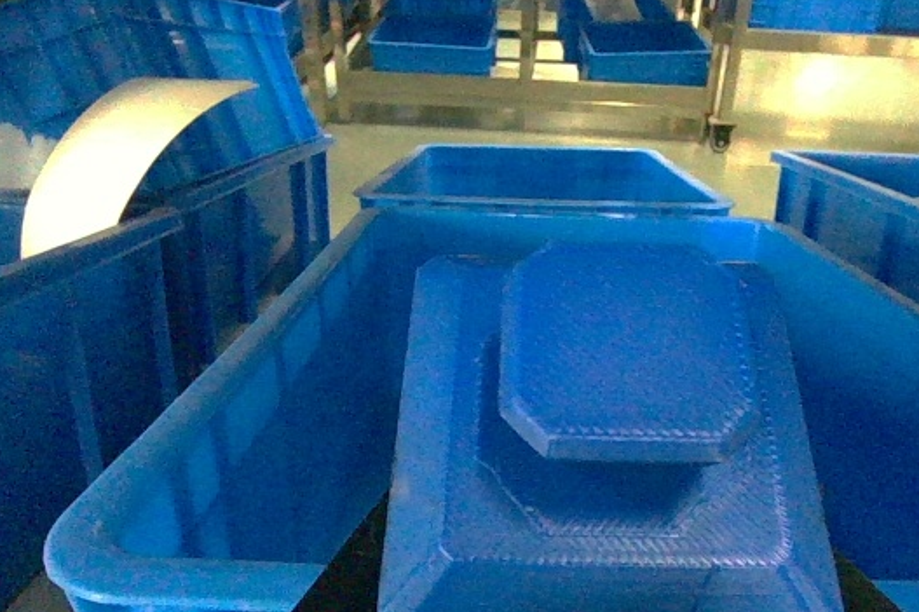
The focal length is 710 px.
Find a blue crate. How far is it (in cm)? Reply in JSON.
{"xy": [651, 187], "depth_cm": 88.6}
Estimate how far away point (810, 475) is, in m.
0.067
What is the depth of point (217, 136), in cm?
62.0
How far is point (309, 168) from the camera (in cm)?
86.9
